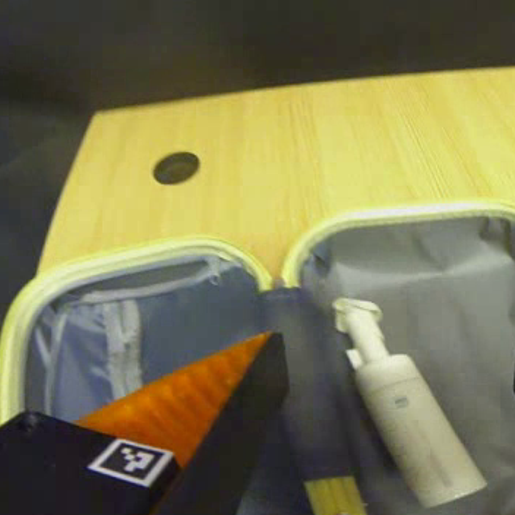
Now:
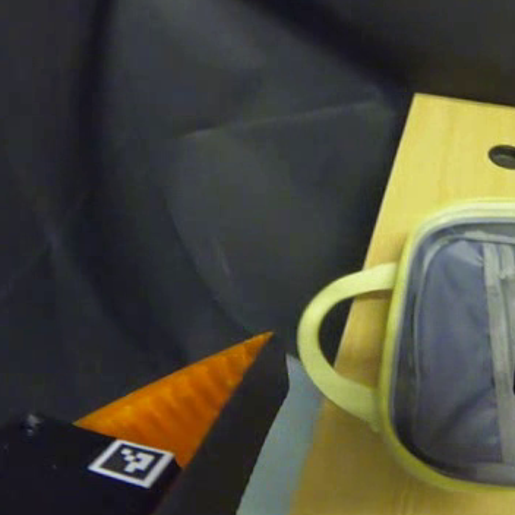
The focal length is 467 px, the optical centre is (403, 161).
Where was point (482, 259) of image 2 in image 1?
[103, 324]
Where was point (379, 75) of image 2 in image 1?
[53, 106]
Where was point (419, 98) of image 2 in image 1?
[96, 119]
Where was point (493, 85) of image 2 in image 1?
[163, 82]
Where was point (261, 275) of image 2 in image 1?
hidden
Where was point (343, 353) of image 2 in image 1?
hidden
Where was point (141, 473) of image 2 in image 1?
on the gripper
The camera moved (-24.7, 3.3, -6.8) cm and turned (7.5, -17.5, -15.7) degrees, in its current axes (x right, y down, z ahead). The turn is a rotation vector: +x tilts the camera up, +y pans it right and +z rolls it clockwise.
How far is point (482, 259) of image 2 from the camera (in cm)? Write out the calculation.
In image 1: (103, 324)
Lens distortion: too large to triangulate
Estimated depth: about 39.9 cm
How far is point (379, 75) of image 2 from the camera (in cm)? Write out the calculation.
In image 1: (53, 106)
Lens distortion: too large to triangulate
Estimated depth: about 69.4 cm
